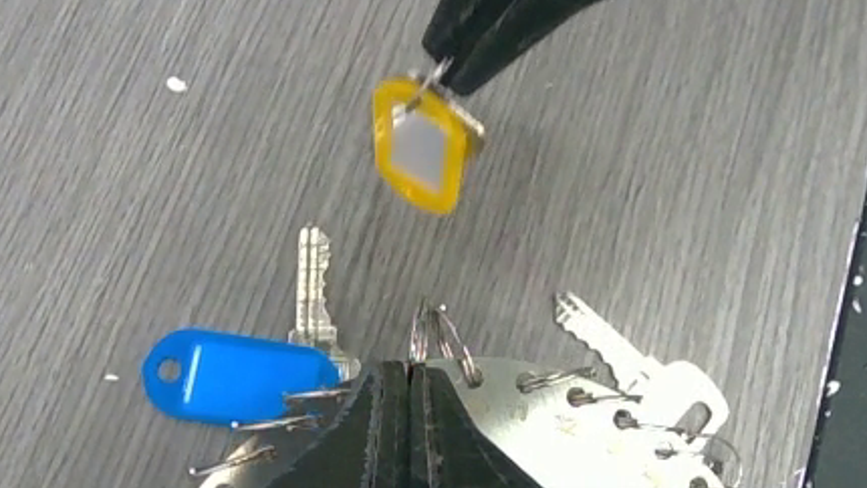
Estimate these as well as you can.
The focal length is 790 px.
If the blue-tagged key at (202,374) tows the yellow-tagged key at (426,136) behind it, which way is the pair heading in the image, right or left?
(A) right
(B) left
(B)
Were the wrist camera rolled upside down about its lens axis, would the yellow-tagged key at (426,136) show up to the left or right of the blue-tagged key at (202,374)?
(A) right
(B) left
(B)
